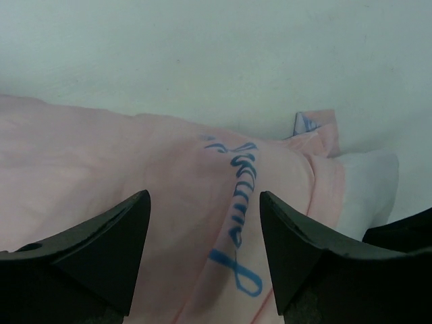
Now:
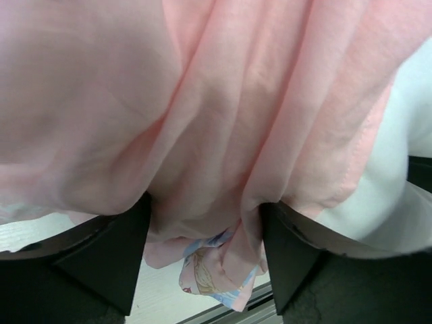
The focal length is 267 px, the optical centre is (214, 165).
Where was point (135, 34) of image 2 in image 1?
out of view
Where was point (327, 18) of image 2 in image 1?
out of view
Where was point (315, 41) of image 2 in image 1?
out of view
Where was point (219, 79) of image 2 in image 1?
out of view
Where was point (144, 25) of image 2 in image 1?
out of view
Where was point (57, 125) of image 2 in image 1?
out of view
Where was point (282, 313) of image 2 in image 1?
on the gripper
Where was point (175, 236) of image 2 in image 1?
out of view
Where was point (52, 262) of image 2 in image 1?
on the gripper
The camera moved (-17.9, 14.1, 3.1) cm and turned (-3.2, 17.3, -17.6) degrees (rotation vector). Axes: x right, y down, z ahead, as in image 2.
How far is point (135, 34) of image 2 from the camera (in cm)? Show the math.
In image 1: out of view, so can't triangulate
Depth ≈ 8.4 cm
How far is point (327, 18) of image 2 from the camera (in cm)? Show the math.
In image 1: out of view, so can't triangulate
Depth ≈ 9.1 cm
